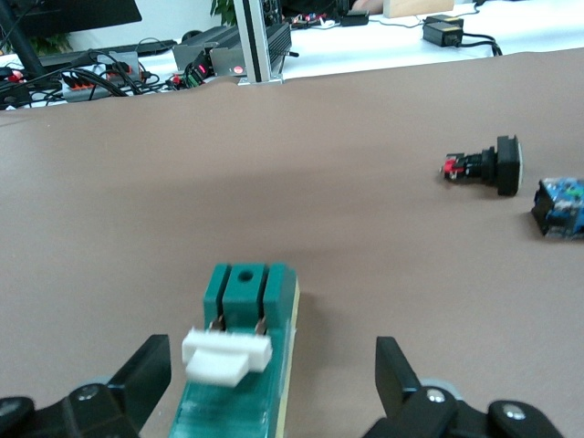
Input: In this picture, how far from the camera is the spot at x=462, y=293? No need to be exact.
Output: ~23 centimeters
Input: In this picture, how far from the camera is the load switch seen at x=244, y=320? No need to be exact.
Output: ~18 centimeters
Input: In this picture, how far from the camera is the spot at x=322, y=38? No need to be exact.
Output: ~97 centimeters
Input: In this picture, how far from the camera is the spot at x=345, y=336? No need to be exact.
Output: ~21 centimeters
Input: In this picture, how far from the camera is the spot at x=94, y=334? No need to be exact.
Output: ~23 centimeters
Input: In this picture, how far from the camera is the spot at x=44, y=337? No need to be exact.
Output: ~24 centimeters
